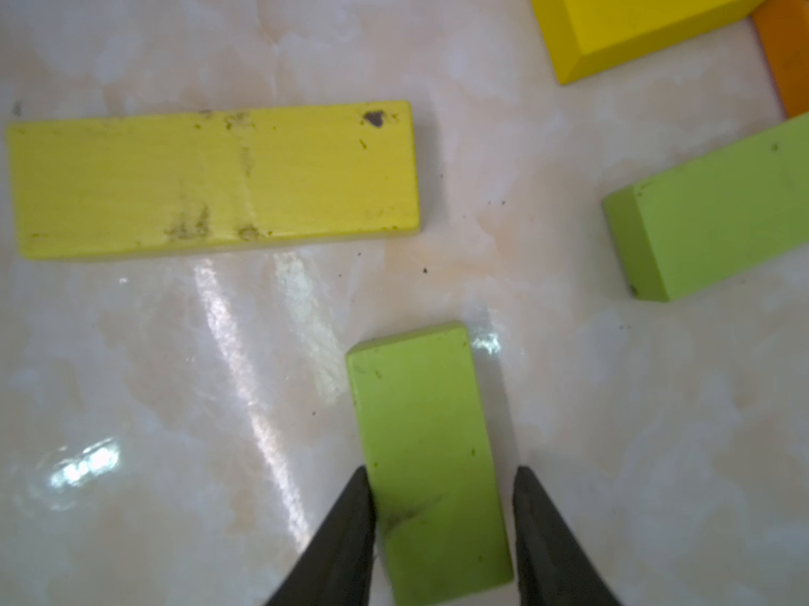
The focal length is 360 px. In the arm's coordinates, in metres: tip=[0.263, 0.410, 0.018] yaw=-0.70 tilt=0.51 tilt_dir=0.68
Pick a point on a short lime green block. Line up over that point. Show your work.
Short lime green block: at (428, 464)
Where the gripper would land: (453, 497)
Error right in the image ≈ -0.007 m
Error up in the image ≈ 0.013 m
Image right, in the arm's axes = (cos(yaw), sin(yaw)) = (cos(-0.70), sin(-0.70)) = (0.765, -0.644)
Image up, in the arm's axes = (-sin(yaw), cos(yaw)) = (0.644, 0.765)
Move = error right * image right + error up * image up = -0.007 * (0.765, -0.644) + 0.013 * (0.644, 0.765) = (0.003, 0.014) m
Target = tip + move = (0.263, 0.410) + (0.003, 0.014) = (0.266, 0.424) m
Distance to move = sqrt(0.003^2 + 0.014^2) = 0.014 m
Lined up before moving (within 0.02 m)? 0.014 < 0.02, so yes
